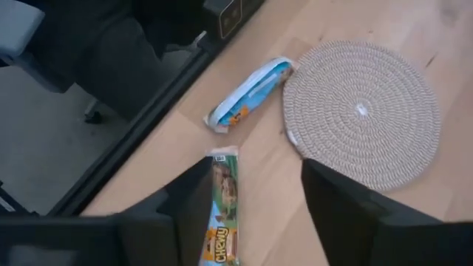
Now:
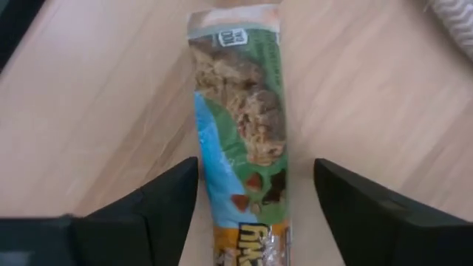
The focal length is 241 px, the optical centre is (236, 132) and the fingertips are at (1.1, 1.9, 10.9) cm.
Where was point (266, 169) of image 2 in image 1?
[229, 206]
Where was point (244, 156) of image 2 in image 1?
[221, 201]
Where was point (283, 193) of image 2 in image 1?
[234, 217]
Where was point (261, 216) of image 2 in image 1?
[226, 224]
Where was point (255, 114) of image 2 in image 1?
[226, 185]
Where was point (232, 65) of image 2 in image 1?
[219, 168]
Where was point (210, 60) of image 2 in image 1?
[211, 166]
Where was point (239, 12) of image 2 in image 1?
[223, 149]
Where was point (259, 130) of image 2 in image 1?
[227, 191]
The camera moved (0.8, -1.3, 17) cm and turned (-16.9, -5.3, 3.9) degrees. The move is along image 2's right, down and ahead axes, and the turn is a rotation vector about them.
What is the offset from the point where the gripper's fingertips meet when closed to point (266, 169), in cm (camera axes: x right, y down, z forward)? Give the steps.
Same point in image 1: (229, 206)
Lens distortion: small
Corrected for the turn = (229, 206) rotated by (16.9, 5.3, -3.9) degrees = (254, 132)
Parallax in y = 132 − 169 = -37 px
Pixels from centre = 132 − 132 = 0 px
Depth = (focal length × move down − pixels from centre × move ahead) / parallax = (241 × (-1.3) − 0 × 17) / (-37) = (-313.3 − 0) / (-37) = -313.3 / (-37) = 8.5 cm
Right of the camera = (x − centre x) × depth / focal length = (266 − 236) × 8.5 / 241 = 1.1 cm
Down from the camera = (y − centre y) × depth / focal length = (169 − 132) × 8.5 / 241 = 1.3 cm
From the fingertips = (right, down, depth) − fingertips = (1.1, 1.3, 8.5) − (1.1, 1.9, 10.9) = (0.0, -0.6, -2.4) cm
Between the fingers? maybe
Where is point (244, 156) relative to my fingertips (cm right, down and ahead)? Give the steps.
Same point in image 1: (221, 201)
Lens distortion: small
Corrected for the turn = (221, 201) rotated by (16.9, 5.3, -3.9) degrees = (246, 128)
Parallax in y = 128 − 156 = -28 px
Pixels from centre = 128 − 132 = -4 px
Depth = (focal length × move down − pixels from centre × move ahead) / parallax = (241 × (-1.3) − (-4) × 17) / (-28) = (-313.3 − (-68)) / (-28) = -245.3 / (-28) = 8.8 cm
Right of the camera = (x − centre x) × depth / focal length = (244 − 236) × 8.8 / 241 = 0.3 cm
Down from the camera = (y − centre y) × depth / focal length = (156 − 132) × 8.8 / 241 = 0.9 cm
From the fingertips = (right, down, depth) − fingertips = (0.3, 0.9, 8.8) − (1.1, 1.9, 10.9) = (-0.8, -1.0, -2.1) cm
Between the fingers? maybe
